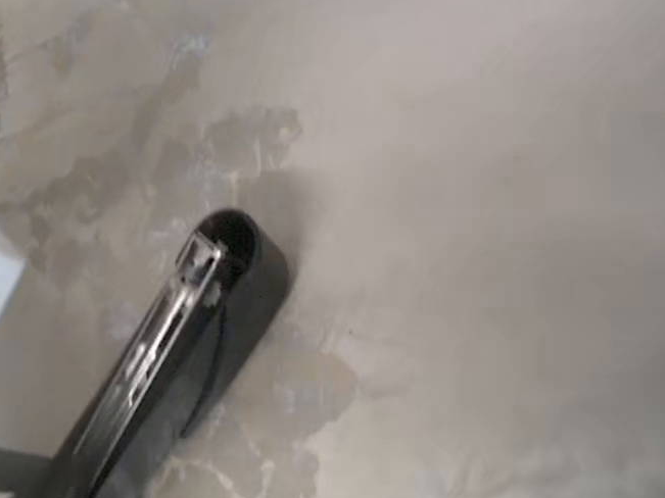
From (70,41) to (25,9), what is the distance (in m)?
0.05

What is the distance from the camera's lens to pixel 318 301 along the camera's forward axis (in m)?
0.21

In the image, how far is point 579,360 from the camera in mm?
178

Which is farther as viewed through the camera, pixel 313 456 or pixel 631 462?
pixel 313 456

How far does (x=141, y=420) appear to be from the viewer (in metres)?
0.20

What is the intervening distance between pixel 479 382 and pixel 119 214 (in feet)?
0.48

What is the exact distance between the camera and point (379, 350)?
0.653ft

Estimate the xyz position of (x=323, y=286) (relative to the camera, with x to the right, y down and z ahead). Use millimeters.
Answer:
(-4, 11, 212)

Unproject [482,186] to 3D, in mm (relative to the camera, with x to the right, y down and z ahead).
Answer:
(39, -15, 202)

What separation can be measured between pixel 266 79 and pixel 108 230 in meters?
0.08

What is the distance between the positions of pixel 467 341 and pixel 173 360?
0.08 metres

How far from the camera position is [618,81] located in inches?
7.70

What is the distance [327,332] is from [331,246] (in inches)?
0.98

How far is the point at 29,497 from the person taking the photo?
0.18 metres

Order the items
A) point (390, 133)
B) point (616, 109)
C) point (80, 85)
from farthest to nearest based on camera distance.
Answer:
point (80, 85)
point (390, 133)
point (616, 109)

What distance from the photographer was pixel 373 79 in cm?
22.7

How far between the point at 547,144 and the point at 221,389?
0.370 ft

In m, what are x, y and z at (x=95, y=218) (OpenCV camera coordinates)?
(-0.094, -0.011, 0.262)

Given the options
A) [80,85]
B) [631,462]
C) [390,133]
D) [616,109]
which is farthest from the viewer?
[80,85]

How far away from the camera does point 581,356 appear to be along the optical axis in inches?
7.02

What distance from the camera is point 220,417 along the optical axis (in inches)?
8.39

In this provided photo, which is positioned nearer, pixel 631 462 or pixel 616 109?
pixel 631 462

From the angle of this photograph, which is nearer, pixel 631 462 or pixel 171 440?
pixel 631 462
